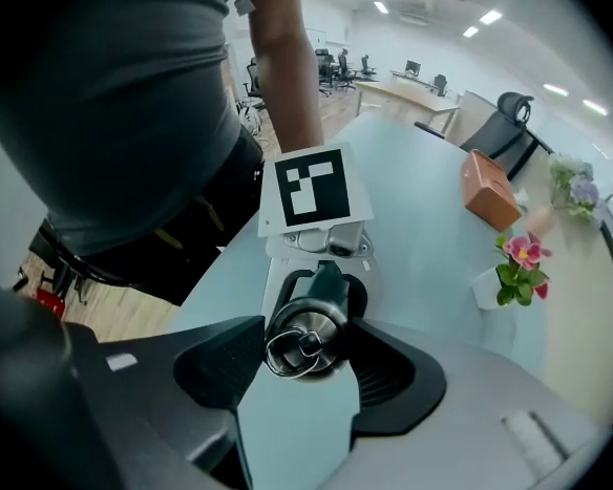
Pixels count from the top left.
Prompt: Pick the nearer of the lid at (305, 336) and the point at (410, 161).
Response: the lid at (305, 336)

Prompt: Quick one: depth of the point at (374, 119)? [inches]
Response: approximately 20.2 in

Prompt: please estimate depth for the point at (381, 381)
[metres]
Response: approximately 0.058 m

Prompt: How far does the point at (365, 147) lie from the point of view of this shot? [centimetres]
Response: approximately 40.3 cm

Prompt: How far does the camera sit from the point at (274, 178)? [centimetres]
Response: approximately 11.6 cm

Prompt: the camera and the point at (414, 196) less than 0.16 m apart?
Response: no

